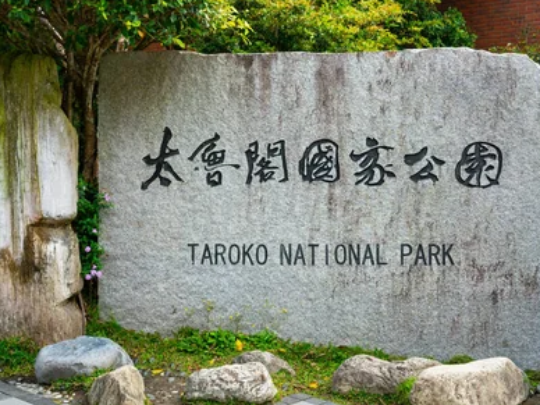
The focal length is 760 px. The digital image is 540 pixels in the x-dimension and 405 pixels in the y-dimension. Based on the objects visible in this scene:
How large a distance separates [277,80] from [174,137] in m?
1.06

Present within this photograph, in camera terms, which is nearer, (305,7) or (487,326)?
(487,326)

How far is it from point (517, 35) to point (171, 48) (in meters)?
6.81

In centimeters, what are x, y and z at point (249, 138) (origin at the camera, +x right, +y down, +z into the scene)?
(-18, -57, 673)

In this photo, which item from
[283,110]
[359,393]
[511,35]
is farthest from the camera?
[511,35]

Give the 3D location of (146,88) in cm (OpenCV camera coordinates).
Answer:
(-111, -103, 689)

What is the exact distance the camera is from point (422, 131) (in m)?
6.42

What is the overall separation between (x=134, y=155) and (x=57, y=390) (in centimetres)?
223

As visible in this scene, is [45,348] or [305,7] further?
[305,7]

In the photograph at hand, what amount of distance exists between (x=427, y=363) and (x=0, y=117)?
13.2 ft

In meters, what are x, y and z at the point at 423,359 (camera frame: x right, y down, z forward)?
(1.18, 1.20, 5.83)

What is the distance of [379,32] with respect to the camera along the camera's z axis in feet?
31.5

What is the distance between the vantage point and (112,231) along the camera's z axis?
701 centimetres

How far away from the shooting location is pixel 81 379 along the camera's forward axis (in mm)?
5687

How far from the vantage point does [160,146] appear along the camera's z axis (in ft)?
22.6

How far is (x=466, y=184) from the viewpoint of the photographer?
20.7 feet

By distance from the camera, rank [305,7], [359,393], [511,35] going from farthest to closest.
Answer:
[511,35]
[305,7]
[359,393]

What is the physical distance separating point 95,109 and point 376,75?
2.88 meters

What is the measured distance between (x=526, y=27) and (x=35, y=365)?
9.51 metres

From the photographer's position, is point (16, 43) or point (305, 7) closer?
point (16, 43)

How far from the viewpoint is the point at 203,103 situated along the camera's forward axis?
6.81 meters

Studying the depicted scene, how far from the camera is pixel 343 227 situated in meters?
6.56

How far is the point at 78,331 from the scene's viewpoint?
21.6 ft
